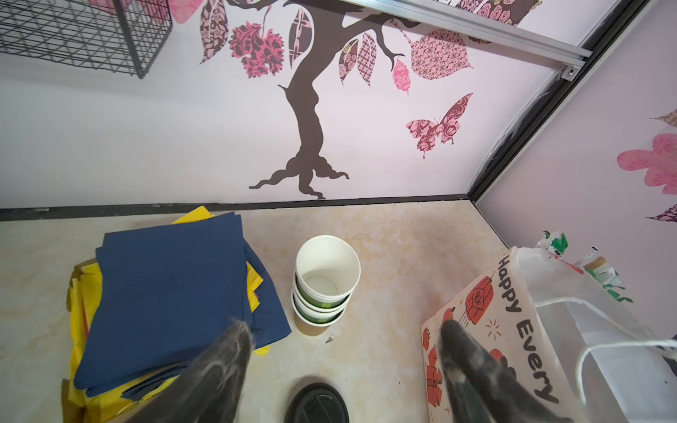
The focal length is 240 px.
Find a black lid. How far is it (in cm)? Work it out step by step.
Position in the image: (318, 406)
Endpoints: (291, 402), (344, 402)
Size in the image = 344 - 291 = 53 px
Actual size ~ 7.5 cm
Distance = focal length * actual size / size in the image = 240 * 7.5 / 53 = 34.0 cm
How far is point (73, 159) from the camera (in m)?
0.416
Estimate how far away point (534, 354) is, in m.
0.219
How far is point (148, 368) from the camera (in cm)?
29.9
